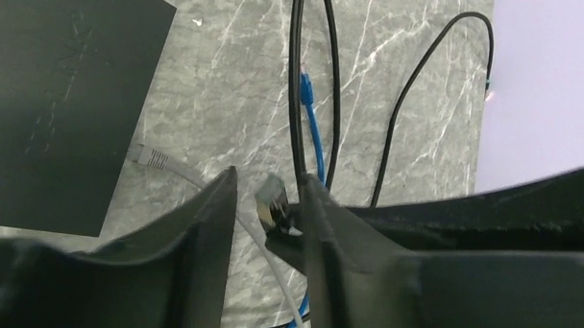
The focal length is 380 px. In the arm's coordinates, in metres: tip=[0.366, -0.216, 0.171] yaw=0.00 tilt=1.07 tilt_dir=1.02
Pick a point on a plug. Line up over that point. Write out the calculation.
Plug: at (268, 202)
Where the gripper would land: (122, 152)
Gap right in the picture ≈ 0.001 m
Gap up in the picture ≈ -0.009 m
Picture right, in the arm's axes = (cos(yaw), sin(yaw)) = (cos(0.00), sin(0.00)) = (1.000, 0.000)
Picture up, in the arm's axes = (-sin(yaw), cos(yaw)) = (0.000, 1.000)
Move = gap right · picture right + gap up · picture up = 0.001 · (1.000, 0.000) + (-0.009) · (0.000, 1.000) = (0.001, -0.009) m
Target = tip + move = (0.366, -0.216) + (0.001, -0.009) = (0.367, -0.225) m
Distance to move = √(0.001² + (-0.009)²) = 0.009 m
Lined up to begin with (within 0.02 m)? 0.009 < 0.02, so yes
